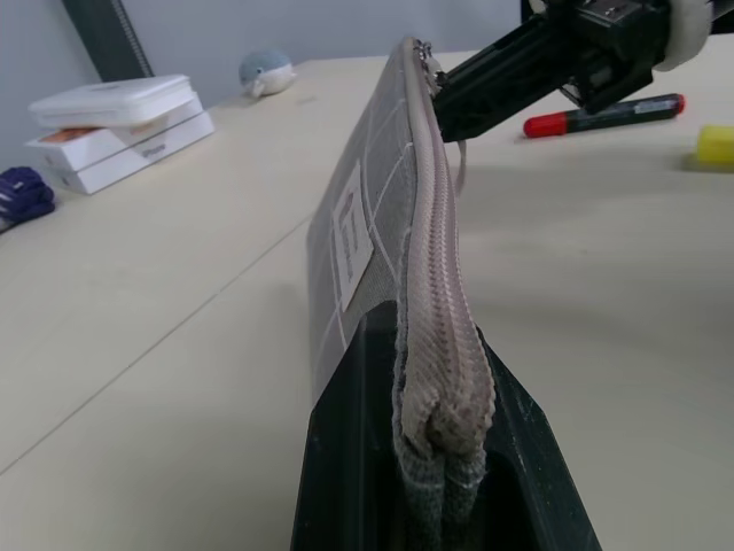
**Question:** Range to point (419, 163)? Roughly is fine. Tell me briefly.
**Answer:** The z-distance from the camera to point (419, 163) is 10 cm.

**Question:** Which one is closer up, point (187, 347) or point (372, 401)? Tell me briefly.
**Answer:** Depth-wise, of point (187, 347) and point (372, 401), the nearer is point (372, 401).

**Question:** closer to camera: the zipper at (435, 242) or point (344, 325)? Answer in a sentence.
**Answer:** Between the zipper at (435, 242) and point (344, 325), the one more in the foreground is the zipper at (435, 242).

**Question:** What's nearer the camera in this picture, point (201, 136) or point (358, 356)? Answer in a sentence.
**Answer:** From the camera's viewpoint, the closer of point (201, 136) and point (358, 356) is point (358, 356).

**Question:** How far is point (535, 26) from where the picture was taken? Roughly is fine. Tell me briefly.
**Answer:** In camera coordinates, point (535, 26) has a depth of 20 cm.

